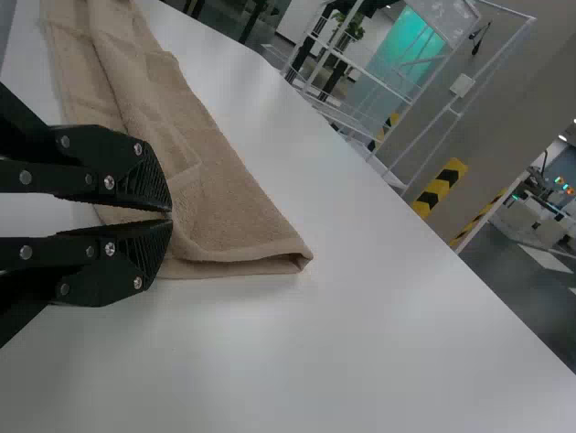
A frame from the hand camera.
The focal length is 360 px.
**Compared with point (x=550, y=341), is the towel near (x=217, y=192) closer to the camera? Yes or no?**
Yes

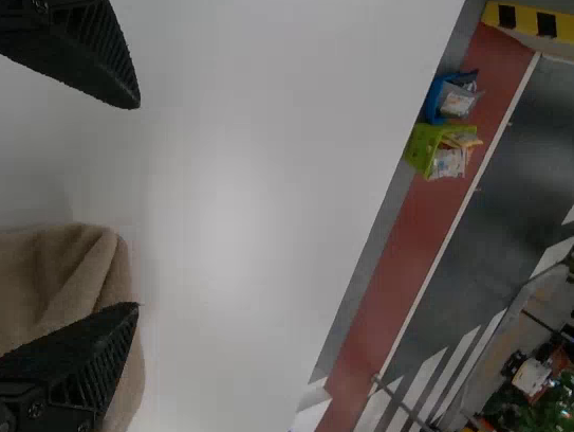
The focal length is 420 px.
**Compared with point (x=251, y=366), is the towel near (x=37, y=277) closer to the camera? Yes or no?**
Yes

